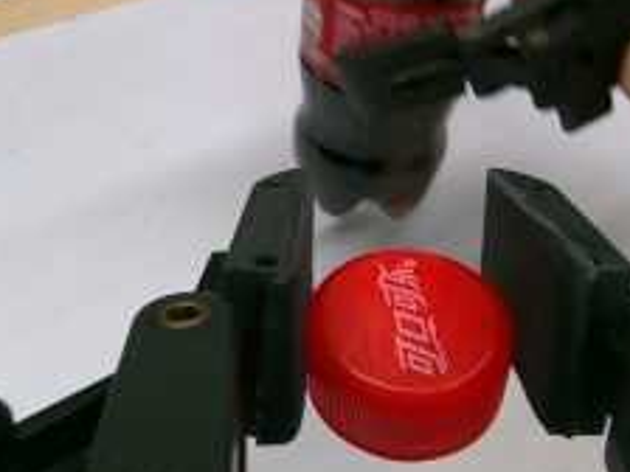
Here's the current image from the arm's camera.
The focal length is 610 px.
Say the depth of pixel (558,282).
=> 0.08 metres
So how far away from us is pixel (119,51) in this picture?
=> 0.38 metres
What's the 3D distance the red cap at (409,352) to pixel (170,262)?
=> 0.20 metres
